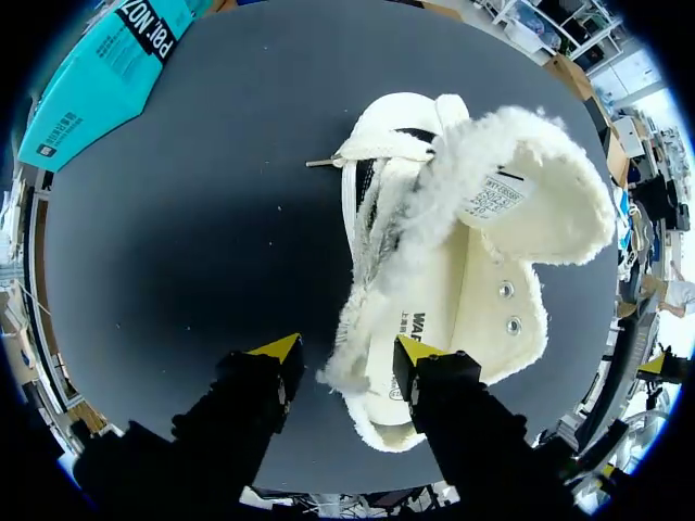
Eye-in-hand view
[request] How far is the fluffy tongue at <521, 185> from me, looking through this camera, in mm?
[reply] Approx. 52 millimeters
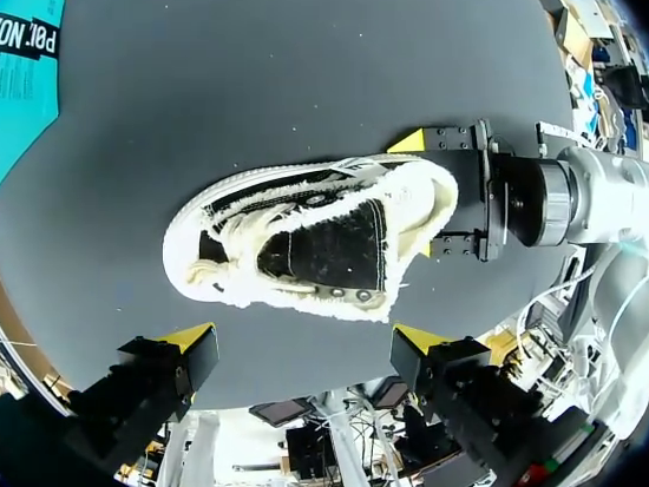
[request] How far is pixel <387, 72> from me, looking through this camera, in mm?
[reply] Approx. 191 millimeters
